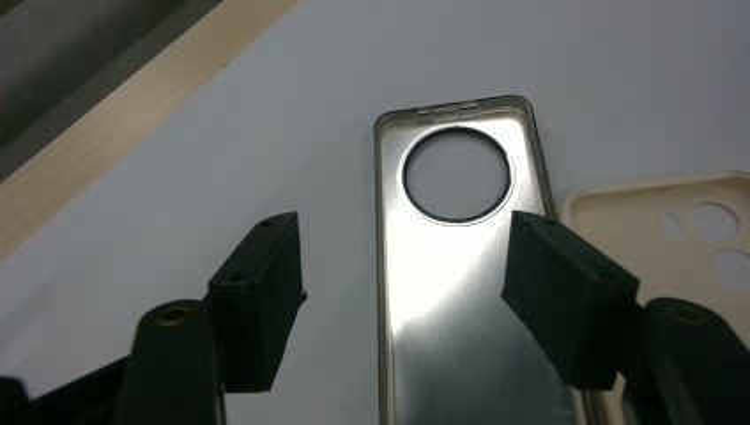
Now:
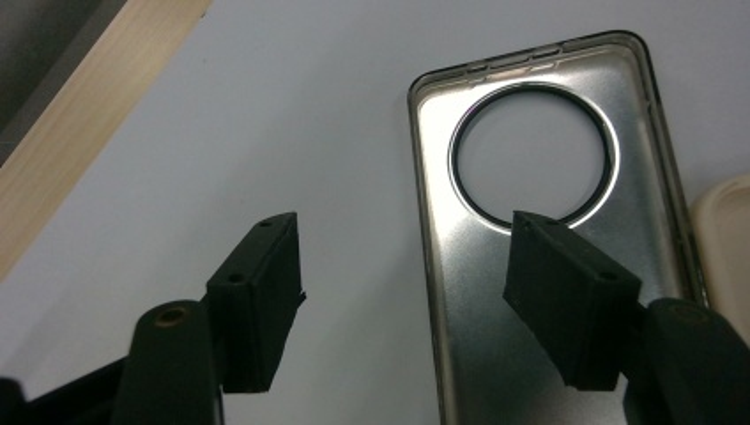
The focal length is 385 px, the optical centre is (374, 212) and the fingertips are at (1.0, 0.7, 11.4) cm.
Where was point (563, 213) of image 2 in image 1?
[476, 214]
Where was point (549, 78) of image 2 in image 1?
[472, 124]
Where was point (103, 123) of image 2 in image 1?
[112, 147]
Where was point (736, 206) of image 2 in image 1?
[585, 211]
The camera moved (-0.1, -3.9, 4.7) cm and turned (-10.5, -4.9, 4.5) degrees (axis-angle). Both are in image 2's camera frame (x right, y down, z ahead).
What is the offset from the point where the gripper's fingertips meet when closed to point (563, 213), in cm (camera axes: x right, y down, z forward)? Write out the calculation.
Same point in image 1: (476, 214)
Lens distortion: small
Without the rotation = (476, 214) rotated by (10.5, 4.9, -4.5) degrees = (511, 132)
Parallax in y = 132 − 213 = -81 px
Pixels from centre = 132 − 212 = -80 px
Depth = (focal length × move down − pixels from centre × move ahead) / parallax = (385 × (-3.9) − (-80) × 4.7) / (-81) = (-1501.5 − (-376)) / (-81) = -1125.5 / (-81) = 13.9 cm
Right of the camera = (x − centre x) × depth / focal length = (563 − 374) × 13.9 / 385 = 6.8 cm
Down from the camera = (y − centre y) × depth / focal length = (213 − 212) × 13.9 / 385 = 0.0 cm
From the fingertips = (right, down, depth) − fingertips = (6.8, 0.0, 13.9) − (1.0, 0.7, 11.4) = (5.8, -0.7, 2.5) cm
Would closing now pinch that exact spot? no
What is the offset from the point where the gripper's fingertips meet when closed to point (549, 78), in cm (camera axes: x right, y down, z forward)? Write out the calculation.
Same point in image 1: (472, 124)
Lens distortion: small
Without the rotation = (472, 124) rotated by (10.5, 4.9, -4.5) degrees = (505, 32)
Parallax in y = 32 − 78 = -46 px
Pixels from centre = 32 − 212 = -180 px
Depth = (focal length × move down − pixels from centre × move ahead) / parallax = (385 × (-3.9) − (-180) × 4.7) / (-46) = (-1501.5 − (-846)) / (-46) = -655.5 / (-46) = 14.2 cm
Right of the camera = (x − centre x) × depth / focal length = (549 − 374) × 14.2 / 385 = 6.5 cm
Down from the camera = (y − centre y) × depth / focal length = (78 − 212) × 14.2 / 385 = -4.9 cm
From the fingertips = (right, down, depth) − fingertips = (6.5, -4.9, 14.2) − (1.0, 0.7, 11.4) = (5.5, -5.6, 2.8) cm
Would closing now pinch that exact spot? no
